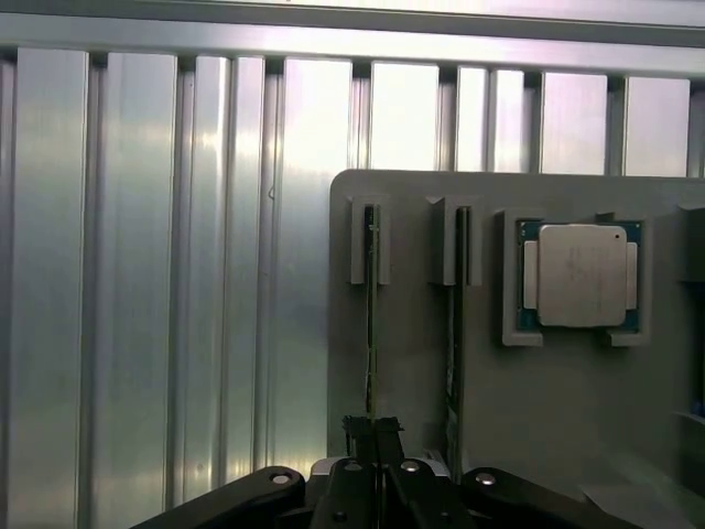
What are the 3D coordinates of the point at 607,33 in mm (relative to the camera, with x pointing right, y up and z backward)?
(121, 112, -203)

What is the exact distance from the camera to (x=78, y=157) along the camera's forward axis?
19.4 centimetres

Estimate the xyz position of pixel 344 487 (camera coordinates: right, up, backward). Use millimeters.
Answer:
(-2, -49, -97)

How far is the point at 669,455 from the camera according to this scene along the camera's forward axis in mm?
196

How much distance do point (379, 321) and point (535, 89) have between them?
0.13m

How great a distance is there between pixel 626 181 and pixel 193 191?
19.7 cm

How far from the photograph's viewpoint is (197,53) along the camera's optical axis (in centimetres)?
19.6

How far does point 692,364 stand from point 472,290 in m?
0.11

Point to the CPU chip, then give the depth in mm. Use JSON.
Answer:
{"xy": [579, 276], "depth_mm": 180}

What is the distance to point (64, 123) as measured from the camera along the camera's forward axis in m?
0.19

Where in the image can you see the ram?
(372, 309)

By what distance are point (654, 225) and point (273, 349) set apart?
0.18 m

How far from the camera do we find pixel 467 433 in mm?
193

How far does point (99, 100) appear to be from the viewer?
0.642 feet

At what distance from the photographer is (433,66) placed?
0.653ft

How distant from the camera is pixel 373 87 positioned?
19.8cm
